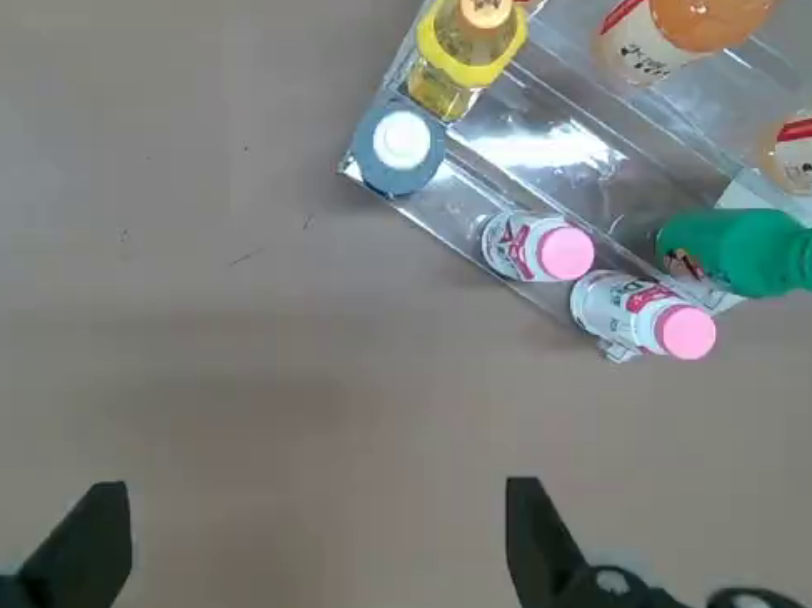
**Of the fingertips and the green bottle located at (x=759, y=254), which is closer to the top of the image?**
the green bottle located at (x=759, y=254)

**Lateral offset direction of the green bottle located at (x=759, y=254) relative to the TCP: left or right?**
right

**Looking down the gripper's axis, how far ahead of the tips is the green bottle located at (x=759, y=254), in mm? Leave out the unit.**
282

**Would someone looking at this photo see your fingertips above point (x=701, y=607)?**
yes

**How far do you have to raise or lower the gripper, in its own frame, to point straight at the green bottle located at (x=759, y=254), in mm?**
25 up

